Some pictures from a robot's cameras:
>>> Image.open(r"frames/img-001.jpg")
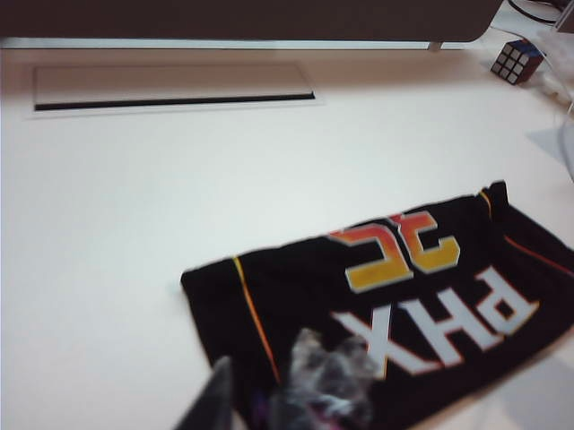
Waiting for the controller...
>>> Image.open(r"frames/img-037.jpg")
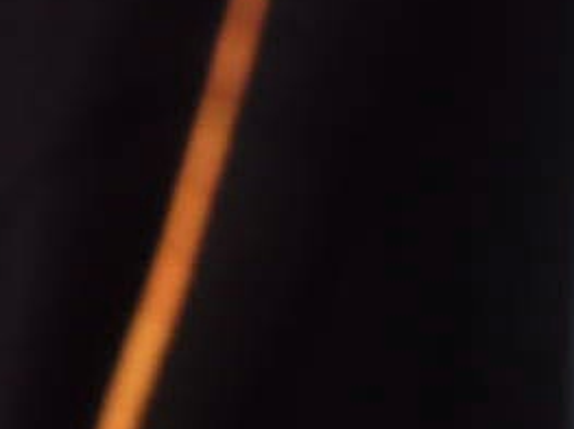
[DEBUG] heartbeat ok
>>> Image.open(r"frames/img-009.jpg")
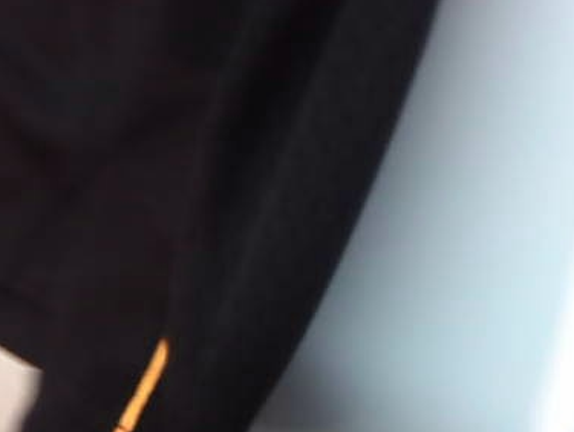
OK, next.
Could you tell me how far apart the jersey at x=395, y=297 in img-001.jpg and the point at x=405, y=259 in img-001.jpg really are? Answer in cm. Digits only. 4.5
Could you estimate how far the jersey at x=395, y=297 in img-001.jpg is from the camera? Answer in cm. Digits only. 40.9
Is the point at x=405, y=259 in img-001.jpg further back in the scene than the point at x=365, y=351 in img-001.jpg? Yep.
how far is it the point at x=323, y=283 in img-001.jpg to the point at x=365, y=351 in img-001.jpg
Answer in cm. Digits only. 7.2
